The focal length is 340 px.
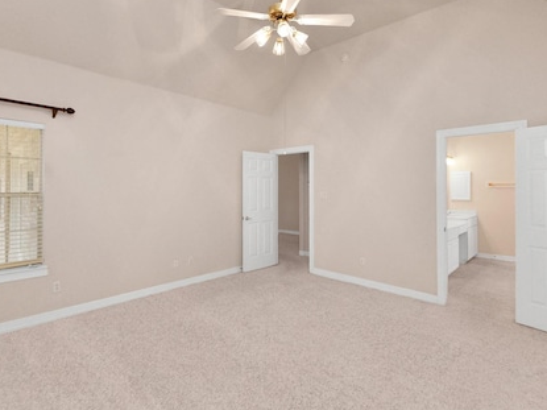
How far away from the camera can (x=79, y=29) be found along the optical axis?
128 inches

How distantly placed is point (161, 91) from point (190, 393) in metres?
3.62

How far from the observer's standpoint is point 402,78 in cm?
438

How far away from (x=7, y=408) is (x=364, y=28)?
17.3 feet

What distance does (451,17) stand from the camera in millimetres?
3913

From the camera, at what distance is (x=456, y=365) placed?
2.85m

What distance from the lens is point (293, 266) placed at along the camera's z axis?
6029 mm

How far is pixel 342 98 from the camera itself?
5002 mm

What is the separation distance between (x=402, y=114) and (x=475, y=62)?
0.95 meters

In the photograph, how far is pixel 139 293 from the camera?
436cm

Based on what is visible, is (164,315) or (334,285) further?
(334,285)

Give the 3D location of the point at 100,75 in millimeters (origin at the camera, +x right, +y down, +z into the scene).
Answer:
(-2068, -1549, 3821)

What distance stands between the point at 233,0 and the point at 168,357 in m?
3.69

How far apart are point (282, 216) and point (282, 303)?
18.4 feet

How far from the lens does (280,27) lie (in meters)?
2.47

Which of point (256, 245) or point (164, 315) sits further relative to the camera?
point (256, 245)

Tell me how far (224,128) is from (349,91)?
1991 mm

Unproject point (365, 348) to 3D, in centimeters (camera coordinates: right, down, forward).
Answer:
(80, 124, 311)

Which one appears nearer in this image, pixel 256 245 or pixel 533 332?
pixel 533 332

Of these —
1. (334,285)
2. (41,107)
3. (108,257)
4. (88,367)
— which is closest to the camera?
(88,367)

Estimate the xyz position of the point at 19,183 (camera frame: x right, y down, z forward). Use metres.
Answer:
(-2.62, -0.22, 3.34)

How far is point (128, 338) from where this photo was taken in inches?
127

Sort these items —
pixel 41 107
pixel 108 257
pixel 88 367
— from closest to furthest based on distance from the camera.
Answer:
pixel 88 367 < pixel 41 107 < pixel 108 257
